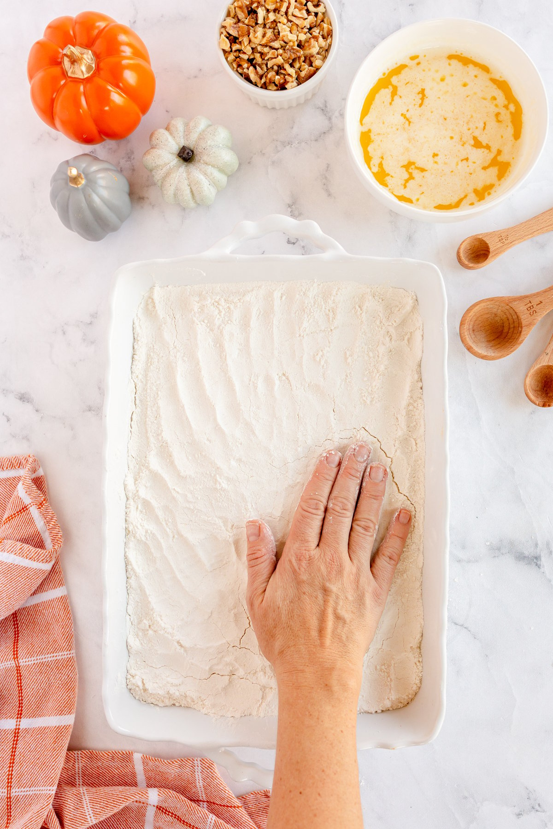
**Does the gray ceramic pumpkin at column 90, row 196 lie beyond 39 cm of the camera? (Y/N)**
Y.

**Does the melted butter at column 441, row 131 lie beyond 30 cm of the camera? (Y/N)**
Y.

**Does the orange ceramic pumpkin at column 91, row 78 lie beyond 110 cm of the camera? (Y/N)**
N.

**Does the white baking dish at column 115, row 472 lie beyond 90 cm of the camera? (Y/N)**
N.

